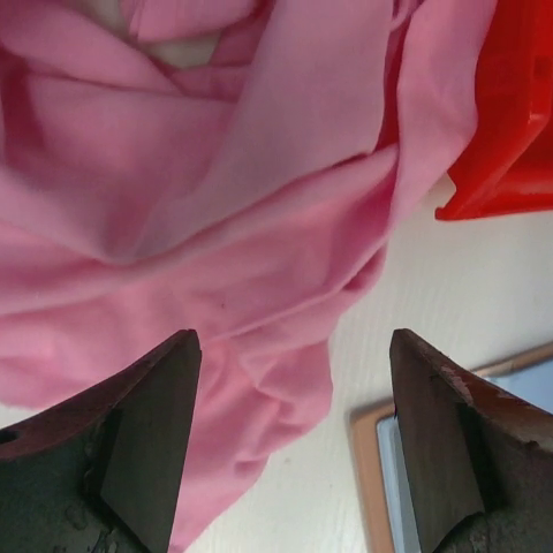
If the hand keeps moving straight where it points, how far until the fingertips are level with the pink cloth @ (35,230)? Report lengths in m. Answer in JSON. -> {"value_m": 0.033}
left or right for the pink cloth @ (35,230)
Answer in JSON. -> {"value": "left"}
